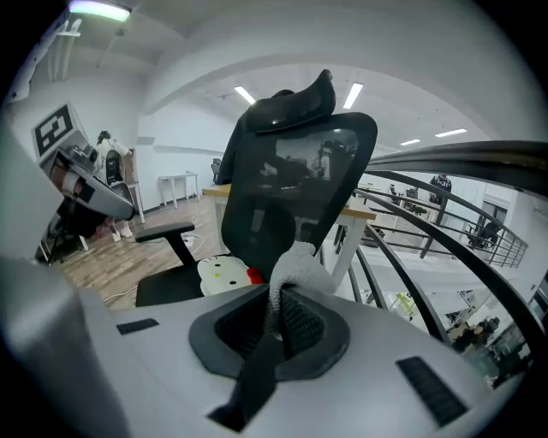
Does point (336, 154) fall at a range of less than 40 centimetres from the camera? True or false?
True
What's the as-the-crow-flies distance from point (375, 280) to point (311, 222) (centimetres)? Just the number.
52.8
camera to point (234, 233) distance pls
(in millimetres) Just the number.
505
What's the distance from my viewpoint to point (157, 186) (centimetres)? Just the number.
236.9
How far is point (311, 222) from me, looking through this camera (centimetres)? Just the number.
27.4
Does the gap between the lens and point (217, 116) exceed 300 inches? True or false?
False
